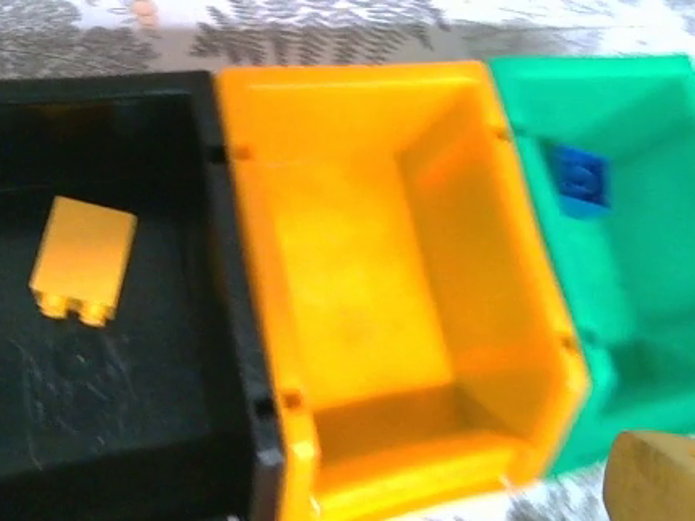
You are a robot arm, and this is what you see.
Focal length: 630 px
**Question:** Which direction, left or right, would a camera pan that heads toward the small yellow plastic brick located at column 86, row 241?
**Answer:** left

**Question:** If the robot was trying to centre the small yellow plastic brick located at column 86, row 241, did its aim overshoot to the left?
**Answer:** no

